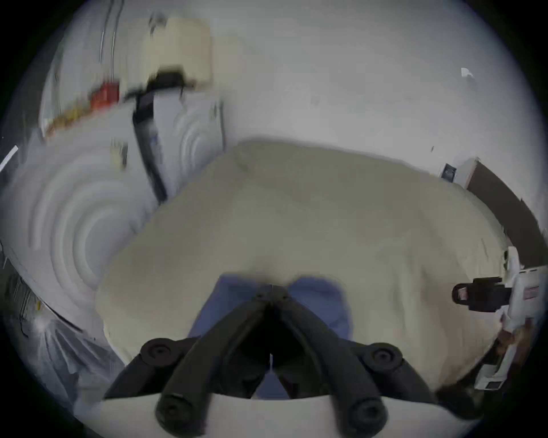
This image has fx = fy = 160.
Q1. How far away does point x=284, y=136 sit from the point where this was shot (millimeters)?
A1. 1008 mm

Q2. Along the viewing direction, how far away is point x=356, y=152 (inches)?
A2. 38.2 in

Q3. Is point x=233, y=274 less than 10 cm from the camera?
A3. no

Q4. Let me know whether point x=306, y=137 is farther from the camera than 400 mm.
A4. yes

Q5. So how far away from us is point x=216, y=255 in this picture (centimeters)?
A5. 30.9 cm

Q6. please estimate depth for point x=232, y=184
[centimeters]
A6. 51.4 cm

